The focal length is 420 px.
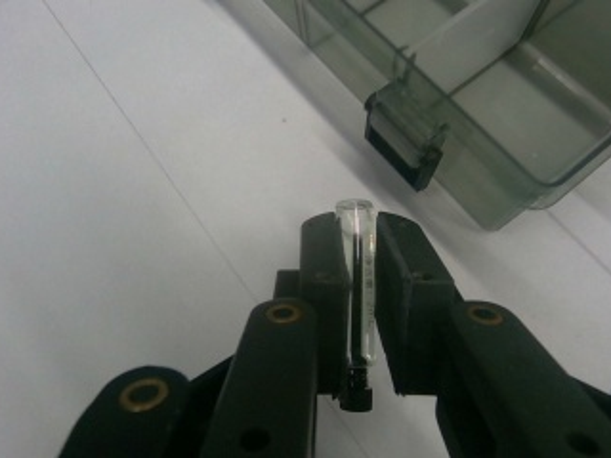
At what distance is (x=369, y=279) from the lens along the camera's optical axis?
3.57 inches

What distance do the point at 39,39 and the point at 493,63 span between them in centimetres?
18.0

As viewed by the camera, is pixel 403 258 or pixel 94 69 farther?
pixel 94 69

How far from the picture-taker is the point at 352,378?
0.087 m

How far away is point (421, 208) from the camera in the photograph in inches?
5.36

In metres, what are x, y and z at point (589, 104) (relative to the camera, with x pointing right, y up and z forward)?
(0.099, 0.043, 0.140)

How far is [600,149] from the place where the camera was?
92 millimetres

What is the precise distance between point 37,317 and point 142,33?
0.115m

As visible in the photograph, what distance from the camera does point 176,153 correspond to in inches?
5.95

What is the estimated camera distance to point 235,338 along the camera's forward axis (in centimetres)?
12.9

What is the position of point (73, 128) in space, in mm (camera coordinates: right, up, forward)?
(-87, 38, 158)

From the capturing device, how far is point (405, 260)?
79 millimetres

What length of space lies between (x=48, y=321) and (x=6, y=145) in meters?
0.071

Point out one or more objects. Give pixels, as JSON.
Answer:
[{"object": "slim clear glass tube", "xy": [358, 287]}]

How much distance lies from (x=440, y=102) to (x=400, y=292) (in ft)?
0.173

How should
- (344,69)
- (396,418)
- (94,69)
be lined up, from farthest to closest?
(94,69)
(344,69)
(396,418)

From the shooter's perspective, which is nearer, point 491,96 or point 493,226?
point 493,226

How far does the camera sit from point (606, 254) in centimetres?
12.6
